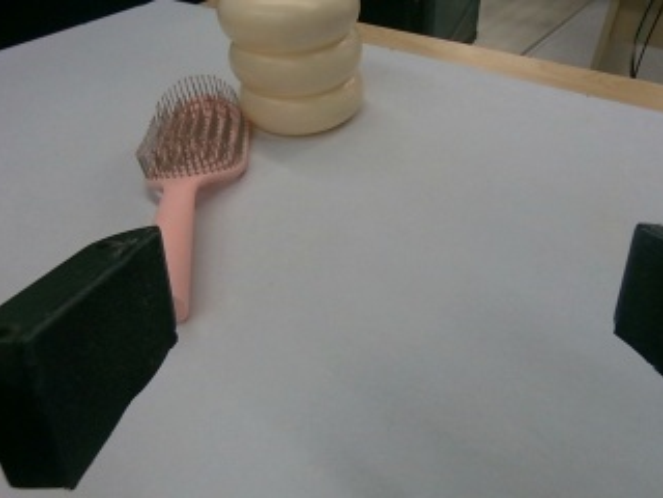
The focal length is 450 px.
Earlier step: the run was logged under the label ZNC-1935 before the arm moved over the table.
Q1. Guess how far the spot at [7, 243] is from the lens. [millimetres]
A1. About 300 mm from the camera.

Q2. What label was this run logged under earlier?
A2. ZNC-1935

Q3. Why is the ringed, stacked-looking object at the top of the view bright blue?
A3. It isn't blue; the ringed object is cream-coloured.

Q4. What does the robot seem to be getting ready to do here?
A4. Pick up something from the table

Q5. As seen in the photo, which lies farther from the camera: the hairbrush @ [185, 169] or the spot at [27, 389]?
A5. The hairbrush @ [185, 169].

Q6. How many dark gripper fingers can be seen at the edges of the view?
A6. Two

